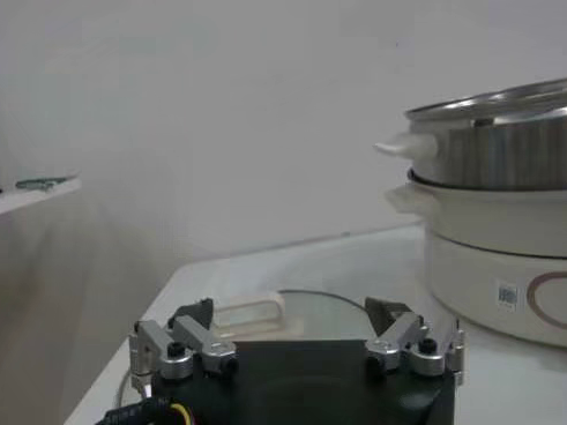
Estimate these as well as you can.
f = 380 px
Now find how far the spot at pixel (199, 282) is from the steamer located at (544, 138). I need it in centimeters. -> 51.8 cm
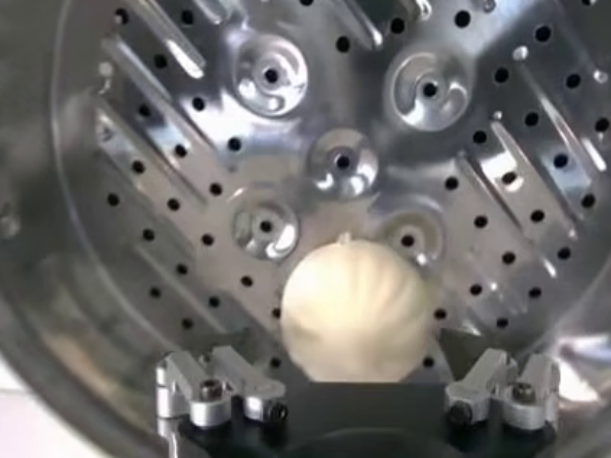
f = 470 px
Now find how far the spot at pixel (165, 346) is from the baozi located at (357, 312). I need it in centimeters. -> 12.0 cm
